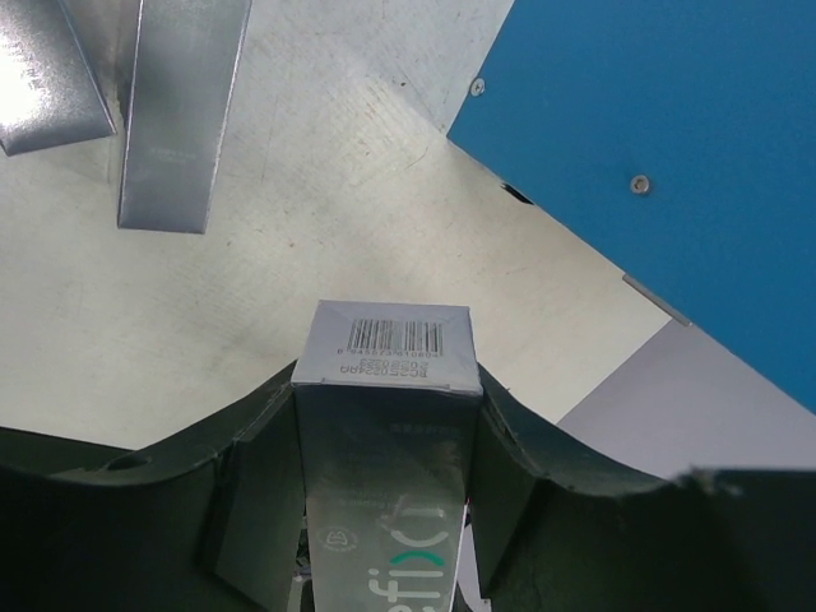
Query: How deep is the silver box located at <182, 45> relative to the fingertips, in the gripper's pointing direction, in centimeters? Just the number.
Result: 11.1
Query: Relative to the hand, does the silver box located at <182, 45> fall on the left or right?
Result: left
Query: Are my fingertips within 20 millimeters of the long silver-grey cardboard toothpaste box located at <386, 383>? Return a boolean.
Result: false
